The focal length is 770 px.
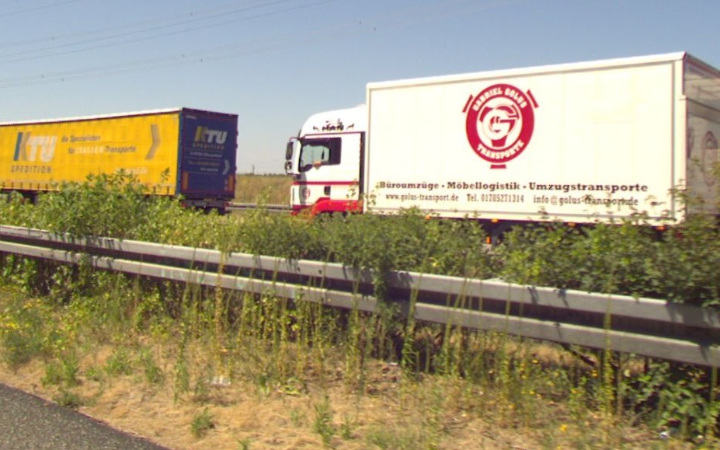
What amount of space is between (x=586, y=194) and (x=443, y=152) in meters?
9.48

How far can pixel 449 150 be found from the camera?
14.3 m

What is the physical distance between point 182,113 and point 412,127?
12918mm

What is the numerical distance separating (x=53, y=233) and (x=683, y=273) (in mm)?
6054

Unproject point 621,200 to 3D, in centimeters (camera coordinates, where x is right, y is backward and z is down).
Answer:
(147, -442, -14)

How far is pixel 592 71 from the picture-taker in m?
12.6

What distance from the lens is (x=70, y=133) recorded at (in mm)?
30237

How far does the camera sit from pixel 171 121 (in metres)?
26.2

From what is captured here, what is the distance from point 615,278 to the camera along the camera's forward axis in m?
4.57

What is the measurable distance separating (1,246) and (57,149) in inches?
925

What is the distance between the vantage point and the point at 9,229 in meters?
8.71

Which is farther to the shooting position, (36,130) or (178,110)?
(36,130)

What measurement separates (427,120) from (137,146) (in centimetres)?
1552

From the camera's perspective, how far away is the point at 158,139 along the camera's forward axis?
2662 centimetres

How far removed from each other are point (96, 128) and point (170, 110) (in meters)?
4.70

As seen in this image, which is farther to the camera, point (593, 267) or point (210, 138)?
point (210, 138)

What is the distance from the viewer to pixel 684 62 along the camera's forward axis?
1172 cm

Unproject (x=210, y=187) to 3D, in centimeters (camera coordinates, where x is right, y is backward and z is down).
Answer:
(-488, -2497, -120)

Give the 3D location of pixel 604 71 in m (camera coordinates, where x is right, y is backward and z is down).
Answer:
(3.99, -12.67, -2.46)

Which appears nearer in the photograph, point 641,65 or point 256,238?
point 256,238

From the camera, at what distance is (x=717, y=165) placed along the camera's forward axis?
4402mm

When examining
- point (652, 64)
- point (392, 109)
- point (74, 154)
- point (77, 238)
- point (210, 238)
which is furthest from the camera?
point (74, 154)

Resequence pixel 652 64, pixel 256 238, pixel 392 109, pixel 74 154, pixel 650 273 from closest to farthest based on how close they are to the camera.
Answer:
pixel 650 273, pixel 256 238, pixel 652 64, pixel 392 109, pixel 74 154
